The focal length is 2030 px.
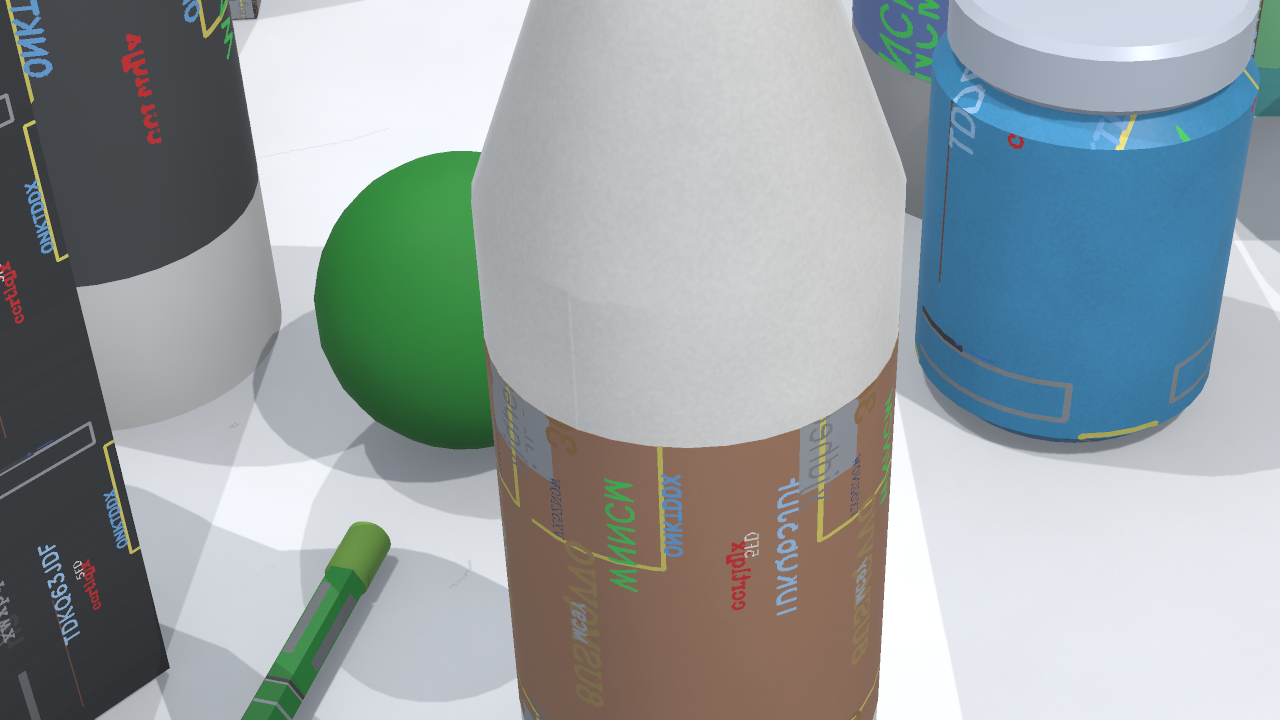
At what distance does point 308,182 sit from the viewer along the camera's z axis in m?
0.54

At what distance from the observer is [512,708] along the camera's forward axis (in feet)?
1.28

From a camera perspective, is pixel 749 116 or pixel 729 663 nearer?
pixel 749 116

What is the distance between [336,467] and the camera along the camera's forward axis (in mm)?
448

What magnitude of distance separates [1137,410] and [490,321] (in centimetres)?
20.1

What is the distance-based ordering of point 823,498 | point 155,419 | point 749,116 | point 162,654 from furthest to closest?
point 155,419 > point 162,654 > point 823,498 > point 749,116

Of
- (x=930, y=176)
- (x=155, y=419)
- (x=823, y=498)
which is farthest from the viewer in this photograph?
(x=155, y=419)

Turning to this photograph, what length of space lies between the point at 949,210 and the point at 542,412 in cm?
17.2

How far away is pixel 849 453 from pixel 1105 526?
0.16 metres

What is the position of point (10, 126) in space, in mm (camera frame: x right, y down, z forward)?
(-100, -37, 321)

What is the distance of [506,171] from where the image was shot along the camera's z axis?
0.870 feet

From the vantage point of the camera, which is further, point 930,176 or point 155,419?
point 155,419

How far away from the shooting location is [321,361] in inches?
18.85

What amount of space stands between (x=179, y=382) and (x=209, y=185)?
4.8cm

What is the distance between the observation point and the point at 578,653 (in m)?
0.30

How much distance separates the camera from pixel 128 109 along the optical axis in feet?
1.37

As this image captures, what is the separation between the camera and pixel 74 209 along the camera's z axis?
0.42 meters

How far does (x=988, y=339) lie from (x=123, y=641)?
18.7 centimetres

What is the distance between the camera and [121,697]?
392 millimetres

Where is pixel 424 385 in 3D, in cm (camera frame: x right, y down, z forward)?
(-4.4, 0.5, 41.5)

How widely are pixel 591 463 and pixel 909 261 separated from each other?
24.2 cm

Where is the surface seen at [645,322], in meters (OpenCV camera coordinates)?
(0.001, -0.005, 0.258)
